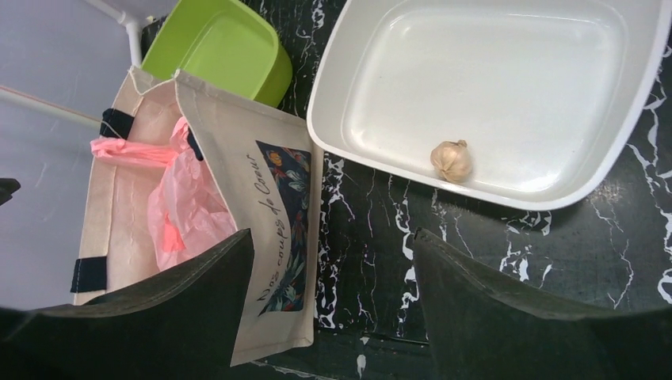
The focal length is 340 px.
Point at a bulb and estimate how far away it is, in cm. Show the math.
Location: (450, 159)
Edges: (432, 164), (471, 162)
Apparent span = sqrt((471 - 432)**2 + (164 - 162)**2) = 39 px
True span ~ 4.5 cm
Distance = focal length * true span / apparent span = 340 * 4.5 / 39 = 39.2 cm
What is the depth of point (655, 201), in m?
0.342
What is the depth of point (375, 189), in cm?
49.8
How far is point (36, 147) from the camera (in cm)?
73.3
